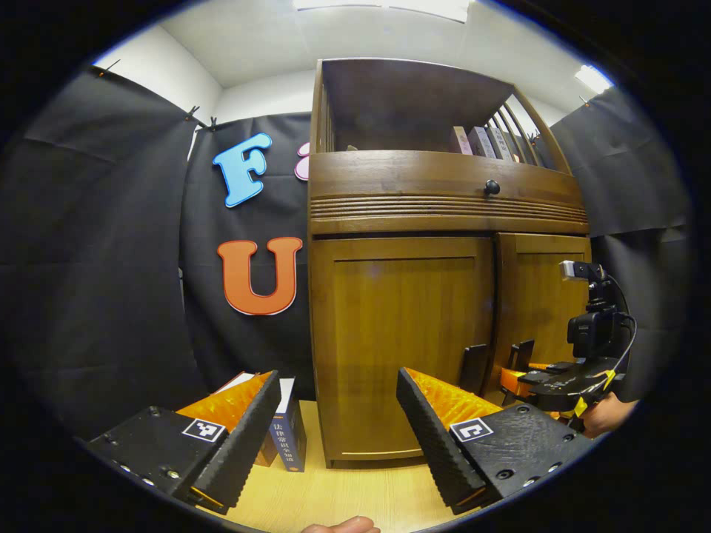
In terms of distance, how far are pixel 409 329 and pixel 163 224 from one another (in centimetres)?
76.7

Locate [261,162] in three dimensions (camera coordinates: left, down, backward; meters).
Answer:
(0.341, -0.436, -0.744)

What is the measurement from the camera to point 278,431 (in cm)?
30.7

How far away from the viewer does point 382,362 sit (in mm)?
318

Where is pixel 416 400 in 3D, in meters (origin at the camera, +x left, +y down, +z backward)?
(-0.033, 0.081, -0.104)

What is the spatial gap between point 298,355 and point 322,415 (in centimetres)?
47.6

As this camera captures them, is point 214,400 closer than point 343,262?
Yes

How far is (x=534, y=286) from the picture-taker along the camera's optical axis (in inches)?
12.09

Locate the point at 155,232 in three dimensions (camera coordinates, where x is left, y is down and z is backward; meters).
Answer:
(0.612, -0.120, -0.526)

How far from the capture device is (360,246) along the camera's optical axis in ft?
0.997

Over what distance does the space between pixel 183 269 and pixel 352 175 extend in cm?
73.0

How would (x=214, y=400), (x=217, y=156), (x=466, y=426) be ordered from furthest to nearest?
(x=217, y=156), (x=214, y=400), (x=466, y=426)

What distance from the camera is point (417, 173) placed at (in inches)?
12.04

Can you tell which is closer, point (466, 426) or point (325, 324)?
point (466, 426)

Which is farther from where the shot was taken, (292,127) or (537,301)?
(292,127)

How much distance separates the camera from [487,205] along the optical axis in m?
0.303

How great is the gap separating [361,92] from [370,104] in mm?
64

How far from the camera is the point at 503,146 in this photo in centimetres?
52.5

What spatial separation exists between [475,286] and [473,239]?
3.01 inches

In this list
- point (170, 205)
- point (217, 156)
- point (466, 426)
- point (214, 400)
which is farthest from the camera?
point (217, 156)

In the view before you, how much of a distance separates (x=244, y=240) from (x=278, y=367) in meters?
0.539

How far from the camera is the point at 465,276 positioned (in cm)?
30.7

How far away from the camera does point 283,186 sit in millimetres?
756
